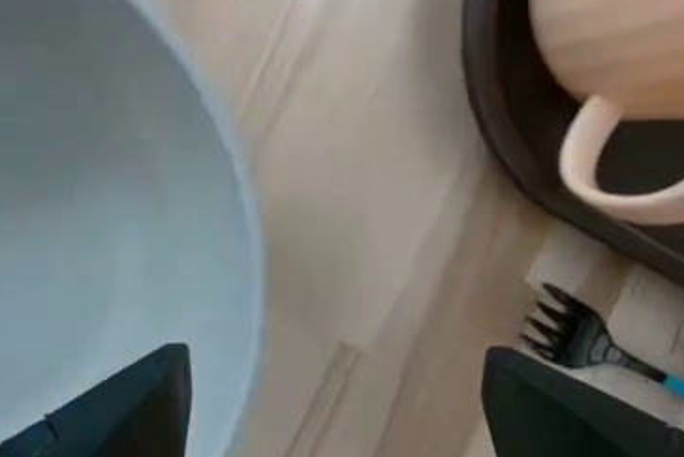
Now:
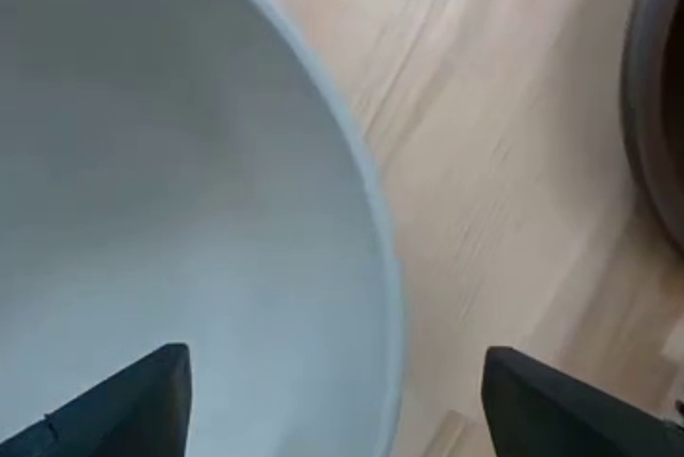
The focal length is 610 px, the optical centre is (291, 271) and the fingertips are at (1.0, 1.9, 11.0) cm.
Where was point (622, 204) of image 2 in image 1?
[476, 154]
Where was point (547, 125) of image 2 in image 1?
[408, 87]
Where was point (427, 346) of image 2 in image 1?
[318, 284]
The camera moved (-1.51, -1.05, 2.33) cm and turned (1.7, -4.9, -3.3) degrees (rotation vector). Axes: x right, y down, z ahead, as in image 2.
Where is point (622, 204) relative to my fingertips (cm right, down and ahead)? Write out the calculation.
Match in image 1: (476, 154)
Lens distortion: small
Corrected for the turn = (476, 154) rotated by (-1.7, 4.9, 3.3) degrees = (540, 182)
Shift in x = 540 - 622 = -82 px
Pixels from centre = 540 - 291 = 249 px
Depth = (focal length × move right - pixels from centre × move ahead) / shift = (610 × (-1.51) - 249 × 2.33) / (-82) = (-921.1 - 580.17) / (-82) = -1501.27 / (-82) = 18.3 cm
Right of the camera = (x - centre x) × depth / focal length = (622 - 291) × 18.3 / 610 = 9.9 cm
Down from the camera = (y - centre y) × depth / focal length = (204 - 271) × 18.3 / 610 = -2.0 cm
From the fingertips = (right, down, depth) - fingertips = (9.9, -2.0, 18.3) - (1.0, 1.9, 11.0) = (8.9, -3.9, 7.3) cm
Is that point where the fingertips would close? no
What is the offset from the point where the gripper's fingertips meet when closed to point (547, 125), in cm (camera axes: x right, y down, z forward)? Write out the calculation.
Match in image 1: (408, 87)
Lens distortion: small
Corrected for the turn = (408, 87) rotated by (-1.7, 4.9, 3.3) degrees = (472, 112)
Shift in x = 472 - 547 = -75 px
Pixels from centre = 472 - 291 = 181 px
Depth = (focal length × move right - pixels from centre × move ahead) / shift = (610 × (-1.51) - 181 × 2.33) / (-75) = (-921.1 - 421.73) / (-75) = -1342.83 / (-75) = 17.9 cm
Right of the camera = (x - centre x) × depth / focal length = (547 - 291) × 17.9 / 610 = 7.5 cm
Down from the camera = (y - centre y) × depth / focal length = (125 - 271) × 17.9 / 610 = -4.3 cm
From the fingertips = (right, down, depth) - fingertips = (7.5, -4.3, 17.9) - (1.0, 1.9, 11.0) = (6.5, -6.2, 6.9) cm
Is that point where the fingertips would close? no
